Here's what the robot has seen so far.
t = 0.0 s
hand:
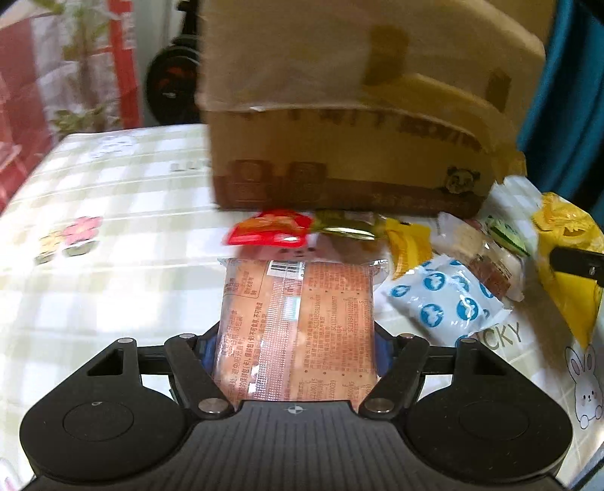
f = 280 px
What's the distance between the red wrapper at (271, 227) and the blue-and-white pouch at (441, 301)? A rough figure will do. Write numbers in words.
Thirteen centimetres.
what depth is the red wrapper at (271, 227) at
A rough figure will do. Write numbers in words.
Nineteen centimetres.
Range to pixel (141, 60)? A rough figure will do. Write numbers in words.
Ninety-four centimetres.
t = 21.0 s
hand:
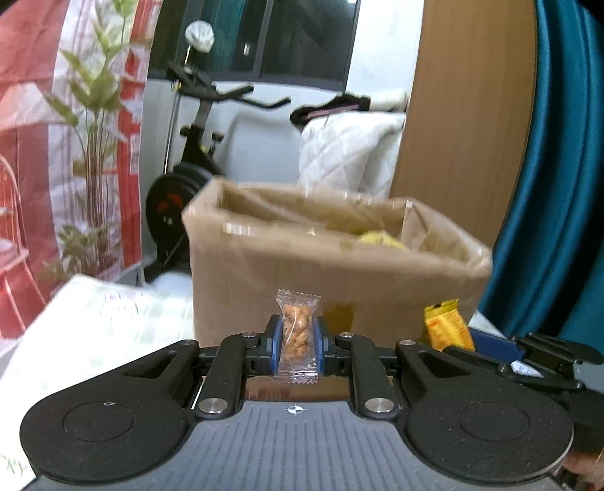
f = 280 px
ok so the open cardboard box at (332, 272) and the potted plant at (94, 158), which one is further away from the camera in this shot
The potted plant.
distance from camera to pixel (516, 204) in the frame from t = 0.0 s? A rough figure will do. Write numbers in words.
Thirty-three centimetres.
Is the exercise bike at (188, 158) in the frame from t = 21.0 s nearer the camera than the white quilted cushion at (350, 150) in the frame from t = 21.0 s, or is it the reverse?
The white quilted cushion.
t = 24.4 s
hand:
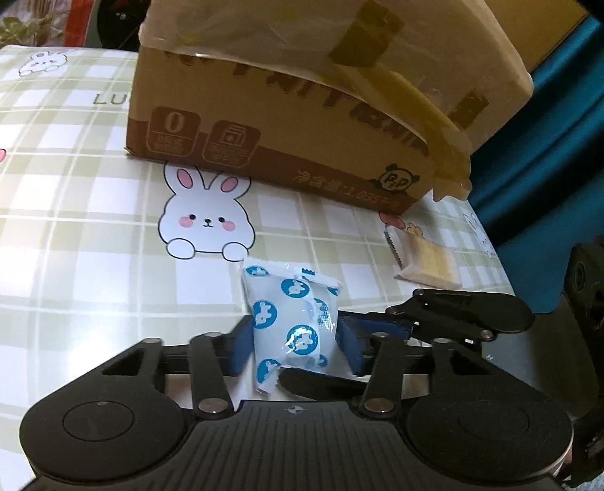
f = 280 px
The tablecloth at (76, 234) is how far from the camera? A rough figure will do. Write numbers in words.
Thirteen centimetres.
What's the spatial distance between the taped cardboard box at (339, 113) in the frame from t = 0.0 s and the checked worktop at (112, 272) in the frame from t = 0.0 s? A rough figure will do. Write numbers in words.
Twenty-one centimetres.
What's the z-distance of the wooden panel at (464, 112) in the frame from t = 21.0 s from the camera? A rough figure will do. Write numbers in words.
Forty-eight centimetres.
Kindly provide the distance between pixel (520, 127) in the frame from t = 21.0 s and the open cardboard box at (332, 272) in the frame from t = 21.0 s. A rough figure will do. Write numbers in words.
Sixty-one centimetres.
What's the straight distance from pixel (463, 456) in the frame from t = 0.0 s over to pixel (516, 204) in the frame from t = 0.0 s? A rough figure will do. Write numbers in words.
Forty-three centimetres.
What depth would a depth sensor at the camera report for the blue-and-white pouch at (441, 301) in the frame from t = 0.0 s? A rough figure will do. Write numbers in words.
Seventeen centimetres.
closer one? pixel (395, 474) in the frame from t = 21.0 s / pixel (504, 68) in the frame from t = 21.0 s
Pixel (395, 474) in the frame from t = 21.0 s.
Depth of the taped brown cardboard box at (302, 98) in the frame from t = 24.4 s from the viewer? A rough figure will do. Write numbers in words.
Sixteen centimetres.
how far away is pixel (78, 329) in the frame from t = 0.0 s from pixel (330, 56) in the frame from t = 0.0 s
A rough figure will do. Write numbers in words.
Twenty-five centimetres.
